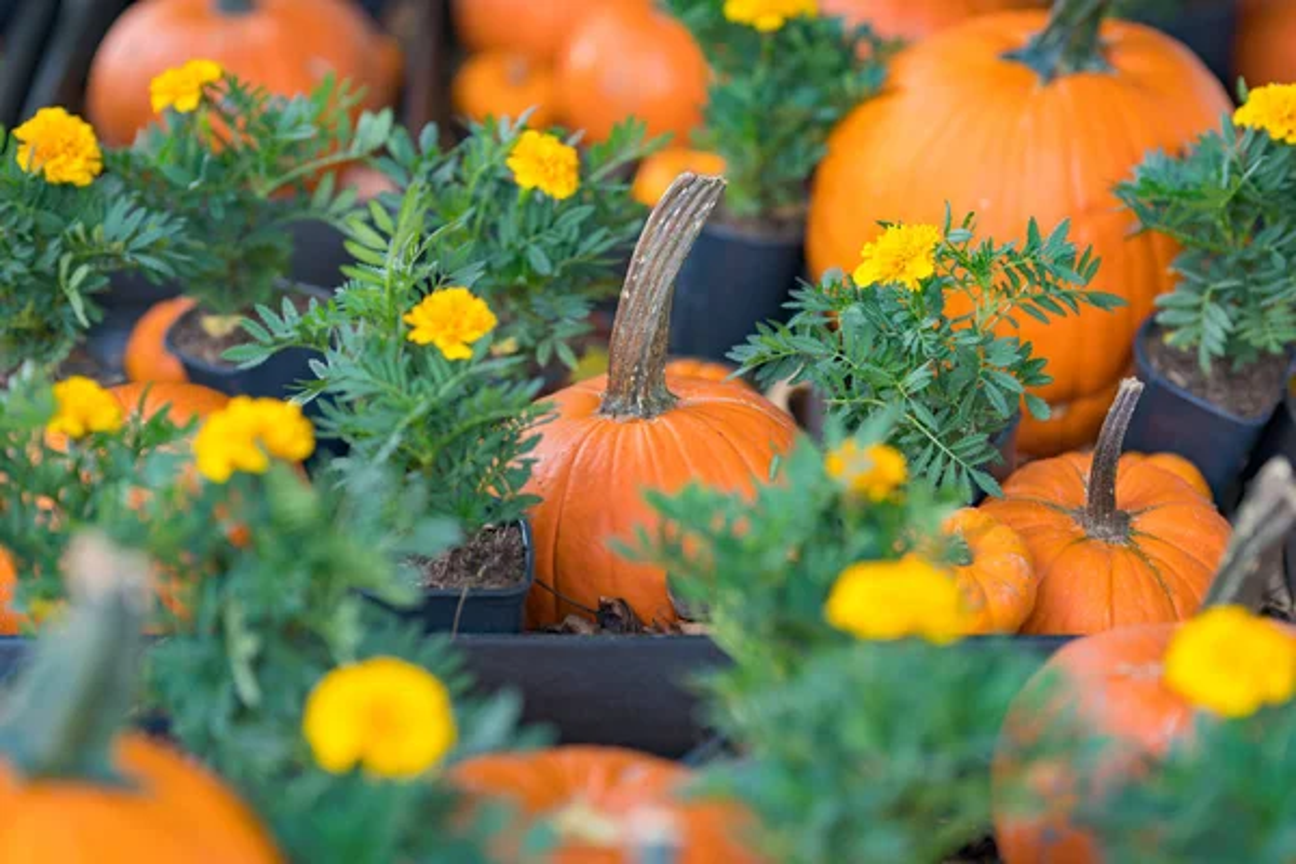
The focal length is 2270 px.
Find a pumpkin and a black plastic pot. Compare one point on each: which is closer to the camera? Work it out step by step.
Pumpkin: at (640, 437), depth ≈ 110.3 cm
Black plastic pot: at (1189, 426), depth ≈ 126.0 cm
Depths: 110.3 < 126.0
Closer: pumpkin
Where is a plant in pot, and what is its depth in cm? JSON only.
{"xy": [932, 342], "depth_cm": 104.3}
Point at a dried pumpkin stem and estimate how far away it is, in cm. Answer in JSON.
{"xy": [653, 299], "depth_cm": 108.7}
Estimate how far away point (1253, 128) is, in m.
1.174
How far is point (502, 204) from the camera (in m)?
1.191
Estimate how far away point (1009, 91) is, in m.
1.330
